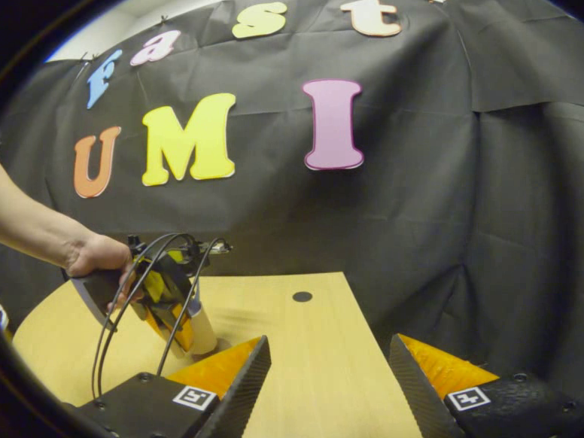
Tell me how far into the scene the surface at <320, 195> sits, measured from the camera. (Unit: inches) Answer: about 27 in
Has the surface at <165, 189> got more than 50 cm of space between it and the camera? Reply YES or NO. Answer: YES
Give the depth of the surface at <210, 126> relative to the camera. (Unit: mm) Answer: about 686 mm
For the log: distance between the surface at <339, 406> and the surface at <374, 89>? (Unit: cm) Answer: about 85 cm
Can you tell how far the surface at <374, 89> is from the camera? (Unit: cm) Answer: about 60 cm
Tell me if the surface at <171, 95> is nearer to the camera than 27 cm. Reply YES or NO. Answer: NO
